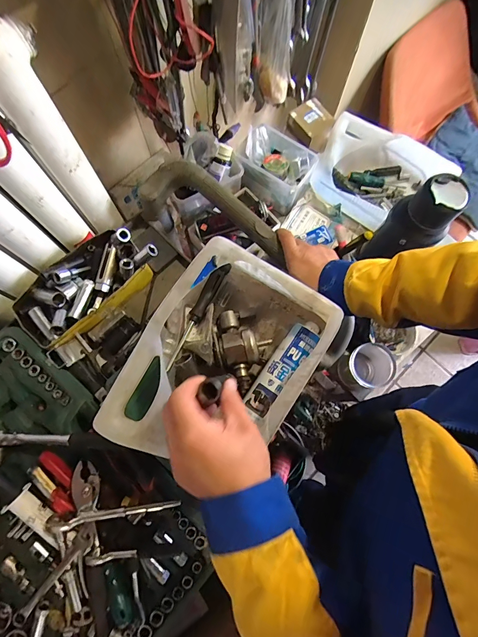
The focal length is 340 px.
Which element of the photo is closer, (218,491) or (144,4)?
(218,491)

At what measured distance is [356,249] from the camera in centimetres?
58.9

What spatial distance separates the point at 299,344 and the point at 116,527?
0.411 metres

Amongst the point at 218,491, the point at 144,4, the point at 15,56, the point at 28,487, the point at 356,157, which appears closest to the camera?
the point at 218,491

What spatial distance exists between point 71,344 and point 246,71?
558 mm

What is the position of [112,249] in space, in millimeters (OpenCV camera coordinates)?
(-237, -129, 627)

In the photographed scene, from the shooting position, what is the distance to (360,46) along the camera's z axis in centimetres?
112.3

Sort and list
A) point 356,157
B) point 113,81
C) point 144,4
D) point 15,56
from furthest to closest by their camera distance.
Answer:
point 356,157, point 113,81, point 144,4, point 15,56

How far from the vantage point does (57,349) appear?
60.5cm

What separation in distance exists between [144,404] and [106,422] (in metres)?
0.073

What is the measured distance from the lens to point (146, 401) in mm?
495

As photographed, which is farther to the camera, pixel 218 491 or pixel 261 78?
pixel 261 78

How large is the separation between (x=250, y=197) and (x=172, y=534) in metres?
0.655

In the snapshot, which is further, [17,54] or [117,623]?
[117,623]

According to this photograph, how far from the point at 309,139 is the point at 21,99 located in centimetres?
61.9

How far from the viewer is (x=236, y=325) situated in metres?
0.472

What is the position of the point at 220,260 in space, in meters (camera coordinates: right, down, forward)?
(-0.024, -0.074, 0.428)

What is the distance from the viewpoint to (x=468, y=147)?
1233 millimetres

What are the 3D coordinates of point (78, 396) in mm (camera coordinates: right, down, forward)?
(-275, 133, 576)

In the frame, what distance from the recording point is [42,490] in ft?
1.724

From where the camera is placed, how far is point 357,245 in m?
0.581

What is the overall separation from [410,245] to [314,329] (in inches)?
9.58

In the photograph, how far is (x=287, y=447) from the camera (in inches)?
42.90
